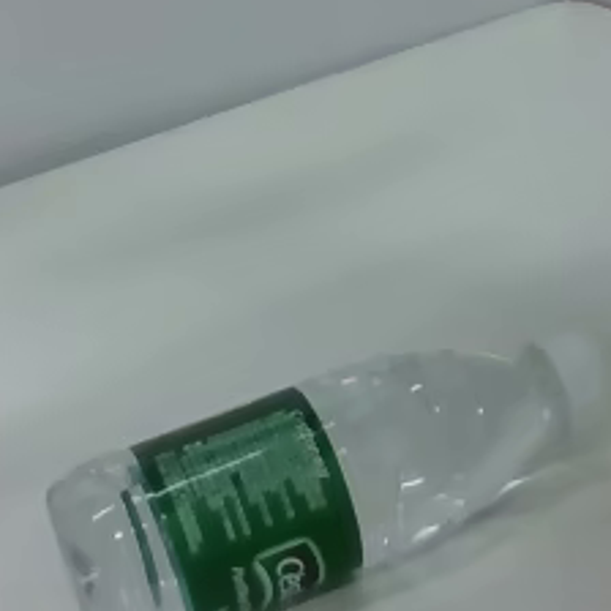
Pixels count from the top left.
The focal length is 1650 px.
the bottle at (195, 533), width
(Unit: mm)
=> Approx. 60 mm.
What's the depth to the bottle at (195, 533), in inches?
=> Approx. 18.6 in.
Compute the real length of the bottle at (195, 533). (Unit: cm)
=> Approx. 17.4 cm.
